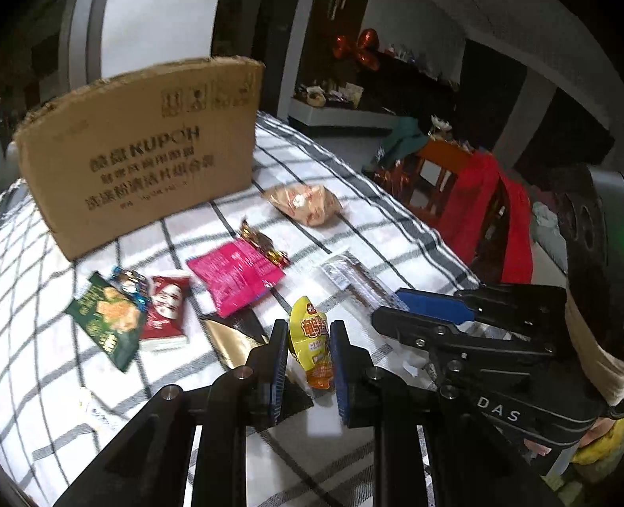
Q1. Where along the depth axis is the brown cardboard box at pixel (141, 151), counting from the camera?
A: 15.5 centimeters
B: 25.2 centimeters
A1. A

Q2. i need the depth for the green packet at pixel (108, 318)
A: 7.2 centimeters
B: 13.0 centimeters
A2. B

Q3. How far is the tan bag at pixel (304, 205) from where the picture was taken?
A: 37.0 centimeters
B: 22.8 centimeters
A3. B

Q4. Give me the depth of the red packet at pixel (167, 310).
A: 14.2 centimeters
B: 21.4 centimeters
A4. A

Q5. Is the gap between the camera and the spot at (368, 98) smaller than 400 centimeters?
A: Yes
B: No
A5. A

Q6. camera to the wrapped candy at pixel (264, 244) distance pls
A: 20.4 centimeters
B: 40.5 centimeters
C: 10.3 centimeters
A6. A

